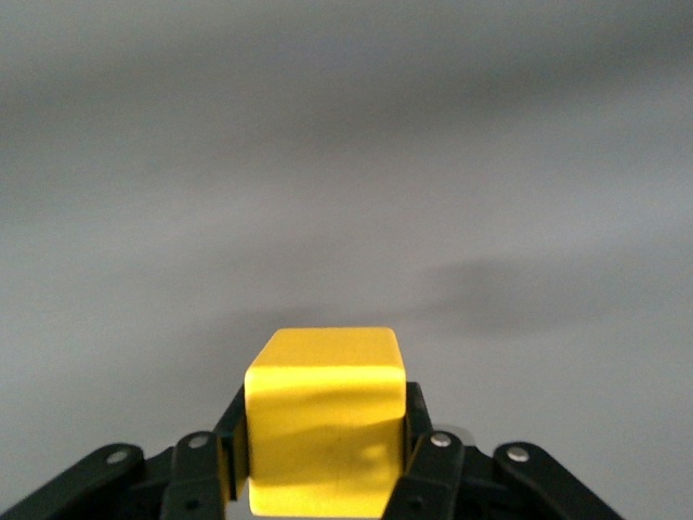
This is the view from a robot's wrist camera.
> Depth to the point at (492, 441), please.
12.5 in.
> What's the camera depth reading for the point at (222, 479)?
4.4 in.
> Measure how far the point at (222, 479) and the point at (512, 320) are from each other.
9.2 in.
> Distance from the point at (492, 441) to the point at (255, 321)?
7.9 in.
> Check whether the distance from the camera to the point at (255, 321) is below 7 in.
No.
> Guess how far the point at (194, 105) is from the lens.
10.7 in.
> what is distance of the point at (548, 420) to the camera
12.2 in.
